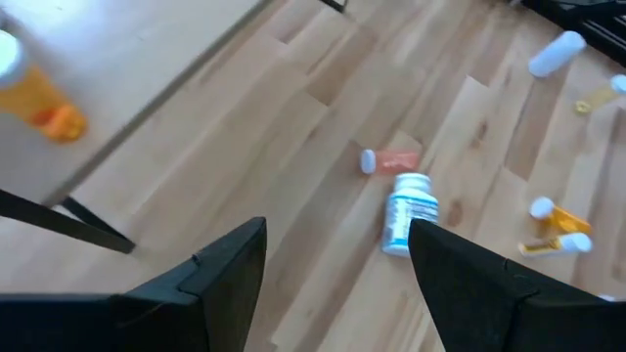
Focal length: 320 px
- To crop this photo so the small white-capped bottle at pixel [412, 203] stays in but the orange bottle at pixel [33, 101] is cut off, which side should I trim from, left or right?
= left
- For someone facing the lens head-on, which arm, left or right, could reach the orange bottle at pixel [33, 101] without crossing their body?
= right
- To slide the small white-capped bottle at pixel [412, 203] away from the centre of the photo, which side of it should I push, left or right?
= left
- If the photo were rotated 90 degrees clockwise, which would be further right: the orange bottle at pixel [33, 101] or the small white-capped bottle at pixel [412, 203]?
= the orange bottle
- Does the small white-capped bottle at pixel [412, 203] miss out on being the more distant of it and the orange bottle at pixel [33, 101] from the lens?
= no
